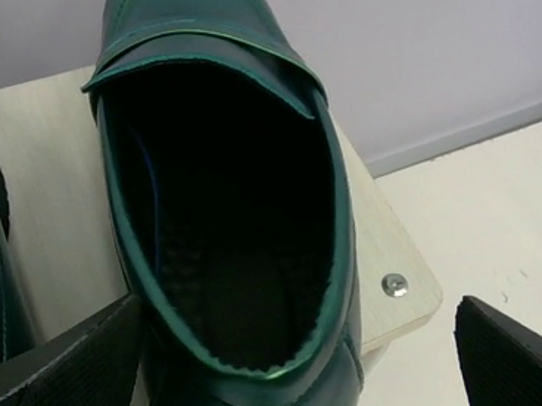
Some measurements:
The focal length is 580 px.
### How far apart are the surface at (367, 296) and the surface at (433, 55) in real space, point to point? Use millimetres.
The surface at (433, 55) lies at a distance from the surface at (367, 296) of about 423 mm.

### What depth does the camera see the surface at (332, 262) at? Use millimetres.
The depth at the surface at (332, 262) is 154 mm.

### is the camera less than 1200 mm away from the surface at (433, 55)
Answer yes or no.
yes

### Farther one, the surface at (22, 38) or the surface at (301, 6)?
Comparing the surface at (301, 6) and the surface at (22, 38), the more distant object is the surface at (301, 6).

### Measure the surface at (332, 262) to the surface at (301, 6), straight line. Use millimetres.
Taking depth into account, the surface at (332, 262) and the surface at (301, 6) are 367 mm apart.

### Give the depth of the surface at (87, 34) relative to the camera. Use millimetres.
The range from the camera to the surface at (87, 34) is 418 mm.

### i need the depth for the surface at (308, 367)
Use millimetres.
In camera coordinates, the surface at (308, 367) has a depth of 133 mm.

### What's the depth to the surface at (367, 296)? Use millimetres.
Relative to the camera, the surface at (367, 296) sits at a depth of 254 mm.

